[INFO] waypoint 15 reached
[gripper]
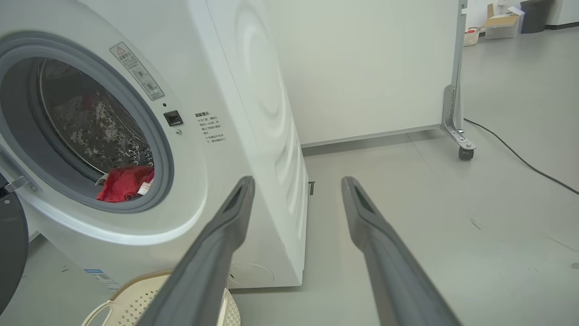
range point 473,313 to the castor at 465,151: 54.2 cm
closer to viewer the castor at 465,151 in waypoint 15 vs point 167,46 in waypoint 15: Point 167,46 in waypoint 15
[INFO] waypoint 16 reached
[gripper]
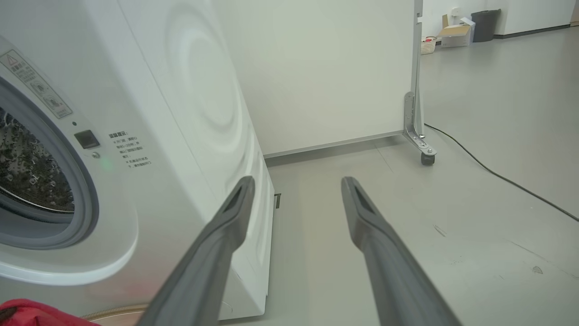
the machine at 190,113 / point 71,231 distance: 26.2 cm
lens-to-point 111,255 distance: 36.5 cm
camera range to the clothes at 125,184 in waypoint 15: 46.3 cm
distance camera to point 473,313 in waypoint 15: 40.0 cm
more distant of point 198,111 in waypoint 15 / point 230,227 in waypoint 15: Point 198,111 in waypoint 15
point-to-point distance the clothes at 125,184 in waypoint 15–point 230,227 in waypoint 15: 50.1 cm
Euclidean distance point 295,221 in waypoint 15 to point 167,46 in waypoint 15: 41.7 cm
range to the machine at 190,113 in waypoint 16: 31.7 cm
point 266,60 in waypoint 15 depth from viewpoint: 50.0 cm
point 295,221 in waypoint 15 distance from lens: 54.3 cm
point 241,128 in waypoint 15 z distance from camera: 31.2 cm
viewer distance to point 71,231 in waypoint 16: 33.2 cm
